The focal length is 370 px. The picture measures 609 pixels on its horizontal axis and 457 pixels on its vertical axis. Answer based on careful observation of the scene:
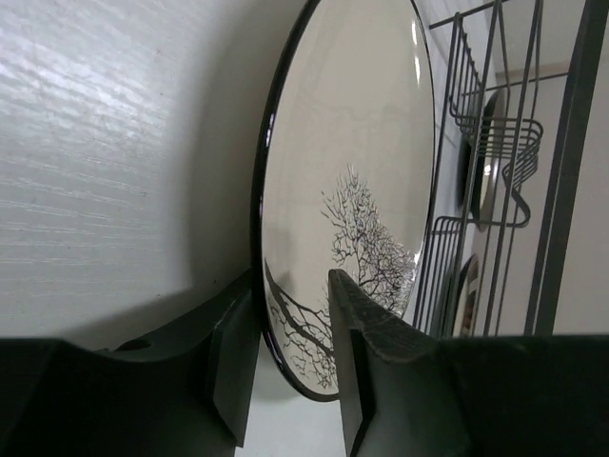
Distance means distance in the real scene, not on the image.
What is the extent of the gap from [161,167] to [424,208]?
0.723ft

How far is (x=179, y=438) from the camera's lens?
6.5 cm

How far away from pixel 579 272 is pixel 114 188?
0.820m

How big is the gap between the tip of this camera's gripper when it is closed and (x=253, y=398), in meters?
0.056

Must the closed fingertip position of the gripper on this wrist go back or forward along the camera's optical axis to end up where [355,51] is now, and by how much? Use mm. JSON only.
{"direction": "forward", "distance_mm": 19}

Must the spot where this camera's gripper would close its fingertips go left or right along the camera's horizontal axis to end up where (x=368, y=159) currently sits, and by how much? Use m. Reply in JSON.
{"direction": "right", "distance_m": 0.039}

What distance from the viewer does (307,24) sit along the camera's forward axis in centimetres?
13.0

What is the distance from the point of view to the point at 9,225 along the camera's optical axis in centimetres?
7.2

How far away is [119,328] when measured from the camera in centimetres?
9.5

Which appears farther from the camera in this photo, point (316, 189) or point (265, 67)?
point (316, 189)

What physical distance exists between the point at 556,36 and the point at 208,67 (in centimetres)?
75.0

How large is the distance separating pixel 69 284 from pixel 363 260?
0.150 m

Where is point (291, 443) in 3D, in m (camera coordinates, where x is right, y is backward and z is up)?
(-0.008, -0.190, -0.108)

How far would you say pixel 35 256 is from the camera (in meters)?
0.077

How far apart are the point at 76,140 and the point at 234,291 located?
0.188 feet

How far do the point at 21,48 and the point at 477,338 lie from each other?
0.090 metres

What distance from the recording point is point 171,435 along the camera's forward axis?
0.061 meters

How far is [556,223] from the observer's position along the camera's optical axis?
0.276 metres

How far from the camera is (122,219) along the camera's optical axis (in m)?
0.092

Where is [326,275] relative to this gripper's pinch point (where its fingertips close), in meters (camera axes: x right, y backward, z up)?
(0.015, -0.027, -0.003)

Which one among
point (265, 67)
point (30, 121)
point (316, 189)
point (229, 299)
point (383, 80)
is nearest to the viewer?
point (30, 121)

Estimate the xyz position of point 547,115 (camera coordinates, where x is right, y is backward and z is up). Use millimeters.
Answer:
(476, -729, 234)

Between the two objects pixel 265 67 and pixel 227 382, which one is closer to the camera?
pixel 227 382

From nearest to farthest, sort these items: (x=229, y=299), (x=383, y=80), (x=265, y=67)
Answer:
(x=229, y=299)
(x=265, y=67)
(x=383, y=80)

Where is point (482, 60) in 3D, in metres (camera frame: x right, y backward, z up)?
(0.253, -0.531, 0.249)

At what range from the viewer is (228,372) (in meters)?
0.089

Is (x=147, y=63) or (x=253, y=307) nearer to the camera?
(x=147, y=63)
